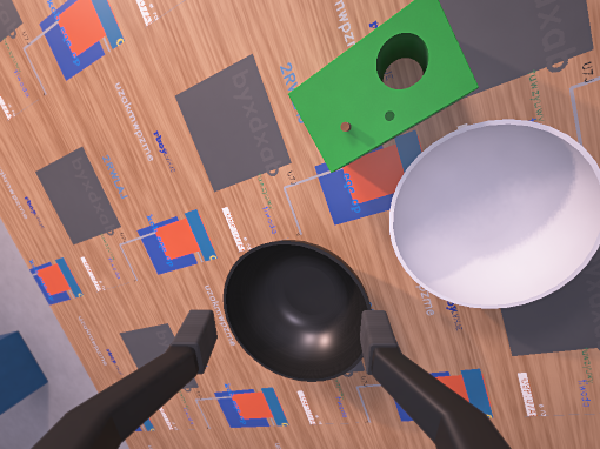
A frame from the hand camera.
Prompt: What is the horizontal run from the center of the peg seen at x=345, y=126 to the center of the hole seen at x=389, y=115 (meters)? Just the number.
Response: 0.027

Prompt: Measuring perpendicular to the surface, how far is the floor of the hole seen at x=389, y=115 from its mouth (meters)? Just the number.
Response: 0.004

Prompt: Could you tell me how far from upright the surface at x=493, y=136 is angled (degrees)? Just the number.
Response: 35

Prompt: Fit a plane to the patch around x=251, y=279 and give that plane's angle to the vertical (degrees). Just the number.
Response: 34

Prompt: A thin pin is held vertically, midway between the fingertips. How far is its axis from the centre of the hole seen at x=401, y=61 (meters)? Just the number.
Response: 0.125

